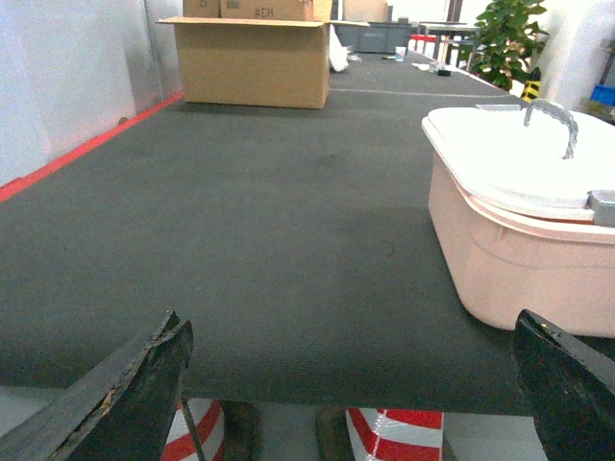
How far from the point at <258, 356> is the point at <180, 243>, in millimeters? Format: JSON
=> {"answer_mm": 229}
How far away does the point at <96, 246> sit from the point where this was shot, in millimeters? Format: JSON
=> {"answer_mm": 526}
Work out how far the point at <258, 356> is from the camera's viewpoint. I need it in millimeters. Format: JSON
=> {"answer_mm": 386}
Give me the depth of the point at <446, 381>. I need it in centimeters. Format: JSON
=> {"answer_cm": 37.4}
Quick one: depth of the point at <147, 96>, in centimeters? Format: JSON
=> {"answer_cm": 121.0}
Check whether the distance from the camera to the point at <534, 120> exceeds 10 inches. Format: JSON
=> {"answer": true}
